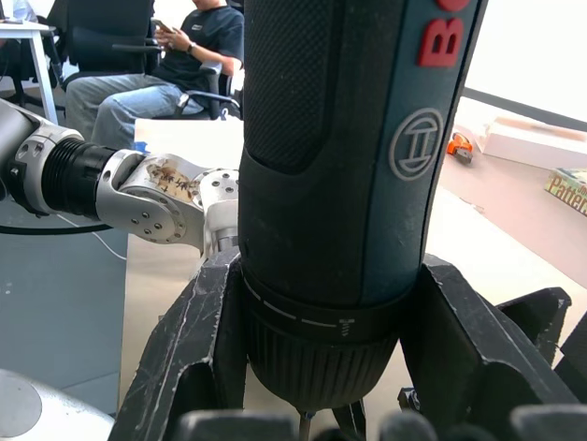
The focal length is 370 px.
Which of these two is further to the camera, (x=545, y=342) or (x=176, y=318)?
(x=545, y=342)

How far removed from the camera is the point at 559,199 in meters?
0.518

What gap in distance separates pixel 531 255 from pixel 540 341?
323 millimetres

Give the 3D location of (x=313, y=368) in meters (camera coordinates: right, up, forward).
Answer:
(0.004, -0.030, 0.076)

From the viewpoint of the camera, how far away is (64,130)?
0.881 feet

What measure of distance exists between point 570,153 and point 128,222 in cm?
68.5

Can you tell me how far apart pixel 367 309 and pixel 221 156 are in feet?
1.561

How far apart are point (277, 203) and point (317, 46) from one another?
2.5 cm

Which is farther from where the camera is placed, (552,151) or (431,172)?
(552,151)

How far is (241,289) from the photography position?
0.079 m

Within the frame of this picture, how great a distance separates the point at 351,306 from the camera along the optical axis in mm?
66

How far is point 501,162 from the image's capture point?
2.090 ft

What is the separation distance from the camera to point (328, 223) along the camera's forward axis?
0.197 ft

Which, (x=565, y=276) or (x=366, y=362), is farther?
(x=565, y=276)

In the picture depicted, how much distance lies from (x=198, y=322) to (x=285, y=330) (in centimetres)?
1.7

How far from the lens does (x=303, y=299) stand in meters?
0.067

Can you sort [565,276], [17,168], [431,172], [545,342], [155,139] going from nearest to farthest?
[431,172]
[545,342]
[17,168]
[565,276]
[155,139]

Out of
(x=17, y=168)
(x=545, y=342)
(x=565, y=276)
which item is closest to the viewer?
(x=545, y=342)

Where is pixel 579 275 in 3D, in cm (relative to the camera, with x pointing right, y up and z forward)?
(27.8, -5.4, 35.2)

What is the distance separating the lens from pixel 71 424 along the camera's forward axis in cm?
34.6

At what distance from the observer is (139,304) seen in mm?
258

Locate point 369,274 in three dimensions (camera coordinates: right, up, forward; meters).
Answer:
(0.013, -0.009, 0.064)

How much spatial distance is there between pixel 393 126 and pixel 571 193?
1.909 ft
